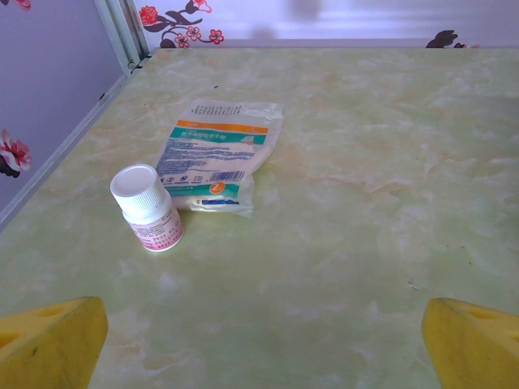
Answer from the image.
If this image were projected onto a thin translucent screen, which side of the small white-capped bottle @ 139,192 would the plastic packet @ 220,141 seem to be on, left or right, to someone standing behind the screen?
Left.
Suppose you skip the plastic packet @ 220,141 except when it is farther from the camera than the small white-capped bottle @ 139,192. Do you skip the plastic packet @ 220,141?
No.
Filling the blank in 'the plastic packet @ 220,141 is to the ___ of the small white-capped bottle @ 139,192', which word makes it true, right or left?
Right.
